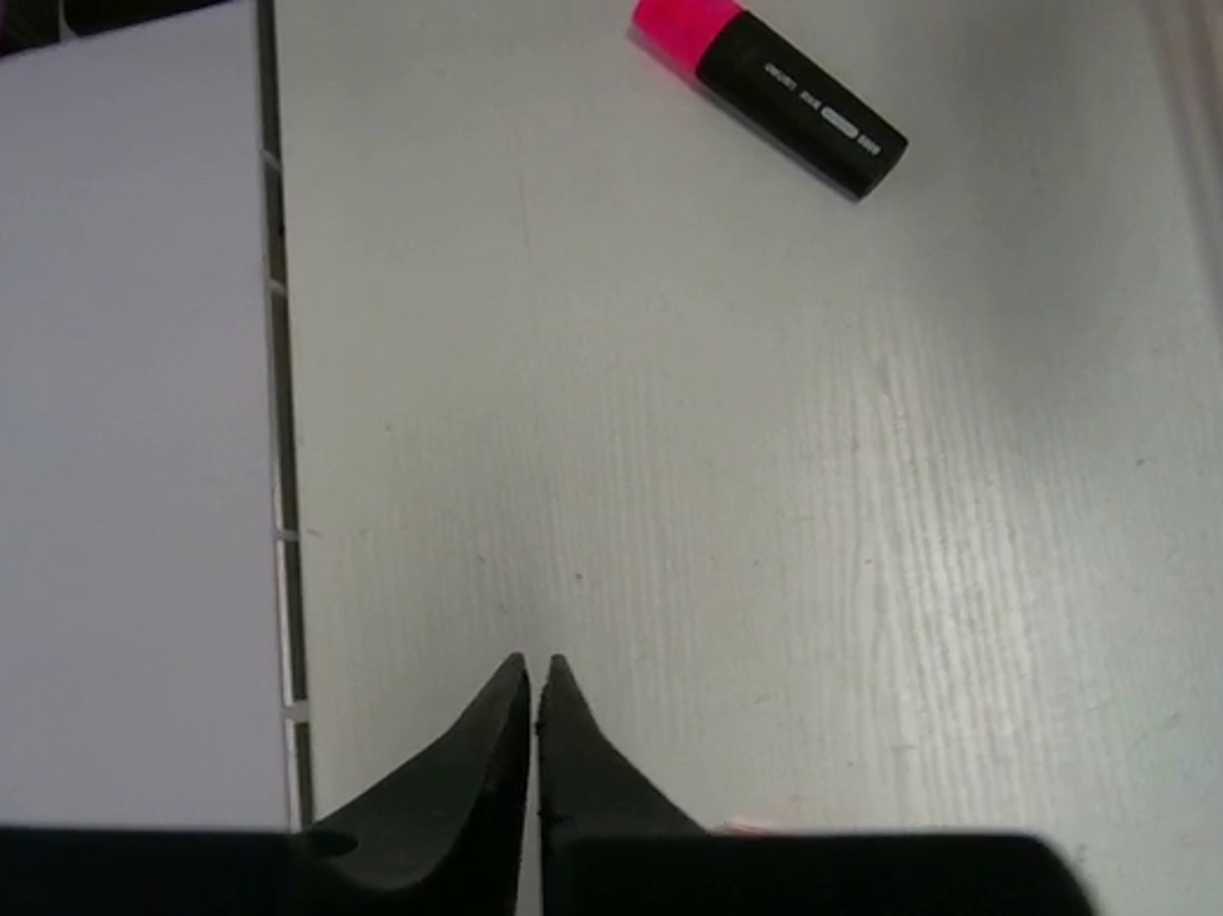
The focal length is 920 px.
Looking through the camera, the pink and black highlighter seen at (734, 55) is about 30.6cm away.
